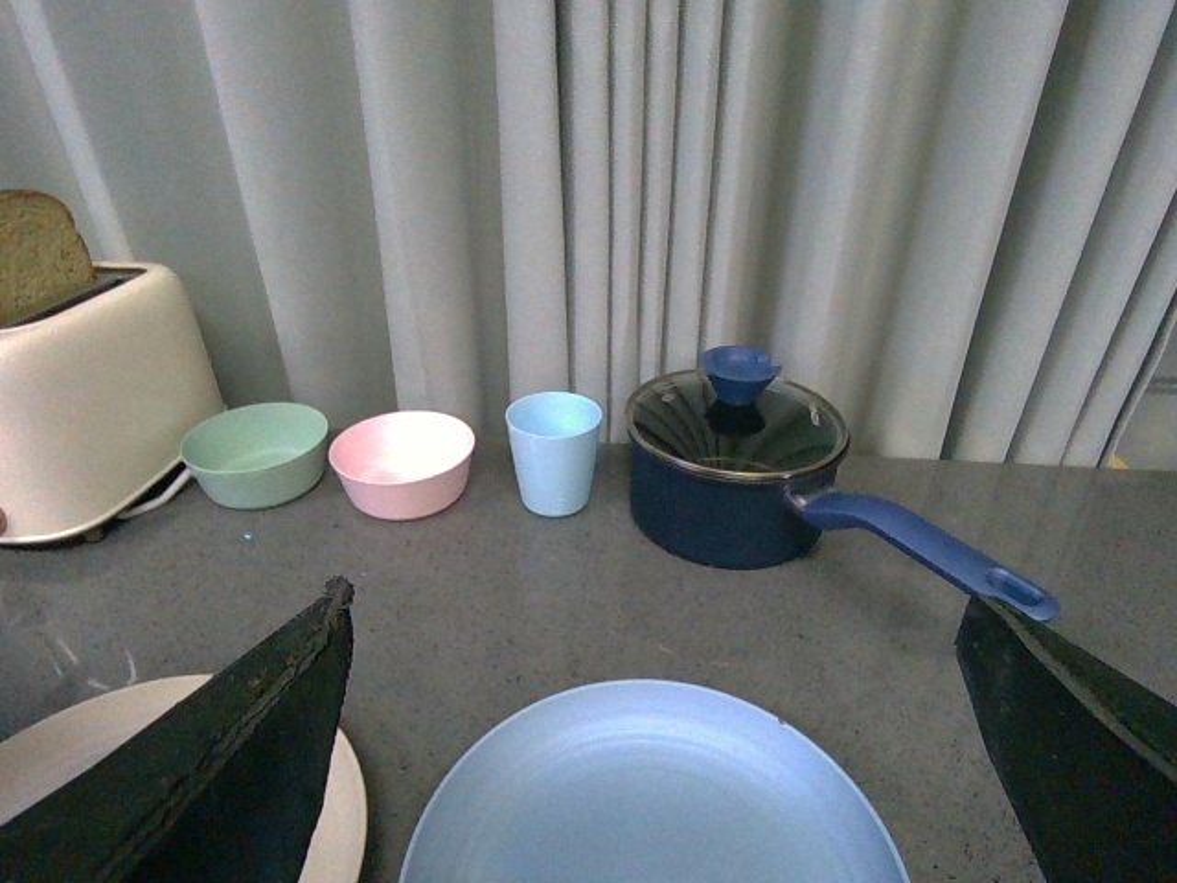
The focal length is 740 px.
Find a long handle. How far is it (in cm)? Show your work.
Location: (835, 510)
Edges: (812, 496), (1059, 601)
Apparent size = sqrt((1059 - 812)^2 + (601 - 496)^2) = 268 px
True size ≈ 15.6 cm
Depth = focal length * true size / apparent size = 740 * 15.6 / 268 = 43.1 cm
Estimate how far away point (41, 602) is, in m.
0.503
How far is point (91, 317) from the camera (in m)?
0.530
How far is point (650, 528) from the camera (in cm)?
56.5
